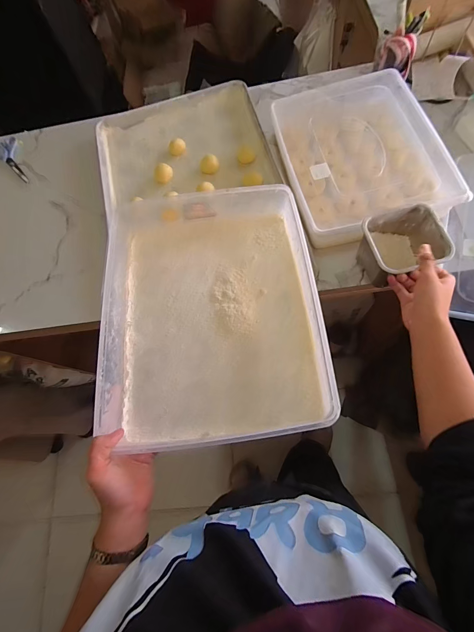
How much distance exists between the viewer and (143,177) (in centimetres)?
71.8

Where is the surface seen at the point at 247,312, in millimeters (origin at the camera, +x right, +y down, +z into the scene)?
(15, -5, 432)

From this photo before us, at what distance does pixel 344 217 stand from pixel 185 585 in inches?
24.14

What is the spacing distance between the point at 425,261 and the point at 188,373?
382 mm

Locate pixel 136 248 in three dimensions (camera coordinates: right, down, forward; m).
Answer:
(-0.170, -0.115, 0.497)

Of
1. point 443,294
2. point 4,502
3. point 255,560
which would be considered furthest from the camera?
point 4,502

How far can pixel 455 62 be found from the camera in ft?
1.954

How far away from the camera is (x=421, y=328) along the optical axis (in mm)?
407

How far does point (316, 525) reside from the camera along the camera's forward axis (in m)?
0.245

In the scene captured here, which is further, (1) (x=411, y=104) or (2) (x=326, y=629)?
(1) (x=411, y=104)

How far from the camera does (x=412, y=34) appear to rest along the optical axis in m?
0.614

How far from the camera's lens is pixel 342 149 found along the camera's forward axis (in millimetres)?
630

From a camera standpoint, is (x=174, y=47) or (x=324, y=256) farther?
(x=174, y=47)

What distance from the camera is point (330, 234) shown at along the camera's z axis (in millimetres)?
534

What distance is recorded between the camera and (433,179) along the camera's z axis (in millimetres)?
562

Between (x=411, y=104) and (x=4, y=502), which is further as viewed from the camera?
(x=4, y=502)

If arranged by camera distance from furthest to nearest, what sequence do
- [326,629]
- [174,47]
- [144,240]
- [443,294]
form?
[174,47], [144,240], [443,294], [326,629]

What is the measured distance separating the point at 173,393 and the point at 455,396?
35.6 centimetres

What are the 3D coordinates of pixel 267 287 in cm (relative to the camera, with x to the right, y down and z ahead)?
(4.8, -4.4, 45.6)

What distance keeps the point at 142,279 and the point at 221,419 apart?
25.3 centimetres

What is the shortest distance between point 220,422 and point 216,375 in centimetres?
6.2

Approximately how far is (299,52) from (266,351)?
1.361 meters

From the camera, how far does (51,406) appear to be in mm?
966
